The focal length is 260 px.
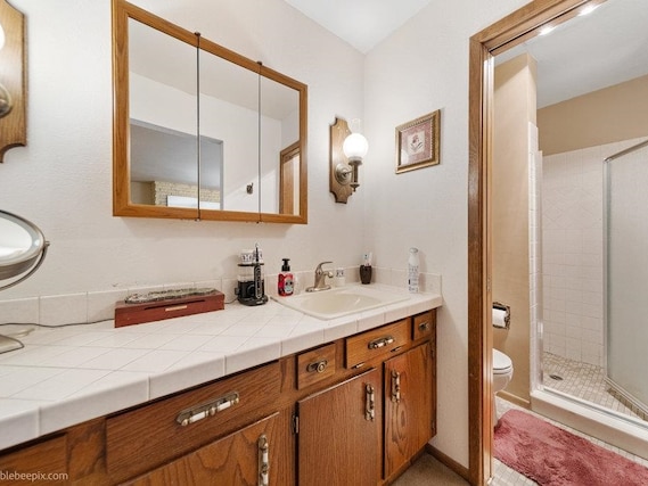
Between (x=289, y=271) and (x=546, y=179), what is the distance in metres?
2.56

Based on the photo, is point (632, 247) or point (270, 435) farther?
point (632, 247)

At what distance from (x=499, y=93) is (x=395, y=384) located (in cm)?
204

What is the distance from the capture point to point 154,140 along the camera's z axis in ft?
3.49

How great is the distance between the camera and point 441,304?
1297 millimetres

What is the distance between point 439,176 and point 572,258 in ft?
6.19

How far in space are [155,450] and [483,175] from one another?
57.0 inches

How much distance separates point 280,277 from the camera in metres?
1.34

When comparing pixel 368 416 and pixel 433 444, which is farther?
pixel 433 444

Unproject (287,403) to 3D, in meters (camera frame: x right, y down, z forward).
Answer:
(-0.11, 0.49, 0.80)

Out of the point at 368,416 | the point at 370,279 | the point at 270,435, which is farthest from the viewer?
the point at 370,279

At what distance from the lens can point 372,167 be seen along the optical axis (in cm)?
170

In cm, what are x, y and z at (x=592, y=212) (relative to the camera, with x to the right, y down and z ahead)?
(228, -26, 206)

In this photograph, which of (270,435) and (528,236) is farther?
(528,236)

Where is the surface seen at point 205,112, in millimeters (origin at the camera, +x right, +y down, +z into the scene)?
(-520, -582, 1177)

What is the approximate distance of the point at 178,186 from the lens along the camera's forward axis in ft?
3.63

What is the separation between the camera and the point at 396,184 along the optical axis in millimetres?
1536

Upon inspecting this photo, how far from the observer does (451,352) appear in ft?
4.10

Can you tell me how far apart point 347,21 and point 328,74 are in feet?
1.00

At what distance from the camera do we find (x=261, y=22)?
134 centimetres

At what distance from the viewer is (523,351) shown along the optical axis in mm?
1687

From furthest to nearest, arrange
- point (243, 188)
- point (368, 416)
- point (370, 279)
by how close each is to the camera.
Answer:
point (370, 279), point (243, 188), point (368, 416)

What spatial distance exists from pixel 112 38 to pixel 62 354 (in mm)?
1079
